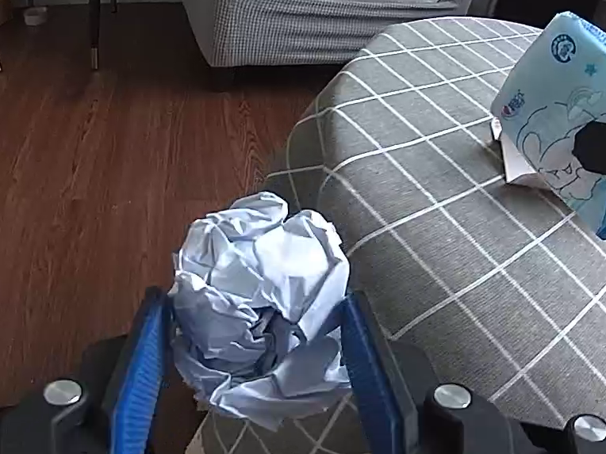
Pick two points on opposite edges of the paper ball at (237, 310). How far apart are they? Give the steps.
True size ~ 3.8 cm
Opposite edges: (172, 310), (334, 310)
Size in pixels = 334 - 172 = 162 px
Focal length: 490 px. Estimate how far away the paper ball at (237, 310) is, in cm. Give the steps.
Distance = focal length * true size / size in pixels = 490 * 3.8 / 162 = 11.5 cm
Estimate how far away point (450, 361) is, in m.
0.150
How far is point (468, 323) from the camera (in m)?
0.164
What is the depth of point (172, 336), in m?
0.115
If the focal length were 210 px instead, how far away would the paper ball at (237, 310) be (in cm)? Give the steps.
Distance = focal length * true size / size in pixels = 210 * 3.8 / 162 = 4.9 cm
